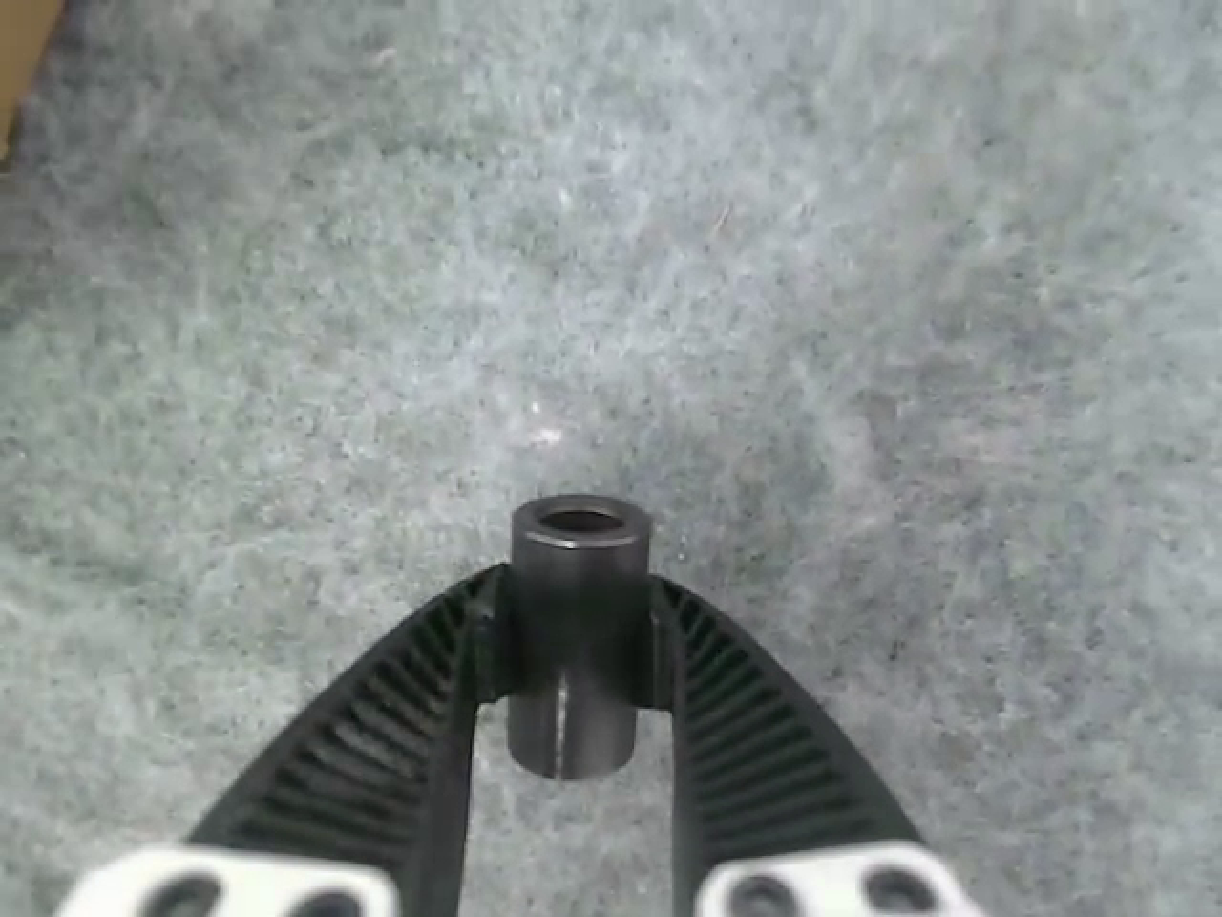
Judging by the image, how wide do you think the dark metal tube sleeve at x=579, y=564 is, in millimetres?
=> I'd say 16 mm.
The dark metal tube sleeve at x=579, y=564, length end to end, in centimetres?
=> Roughly 3.9 cm at its longest.
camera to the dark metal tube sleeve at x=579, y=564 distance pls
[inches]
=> Roughly 4.5 in from the viewpoint.
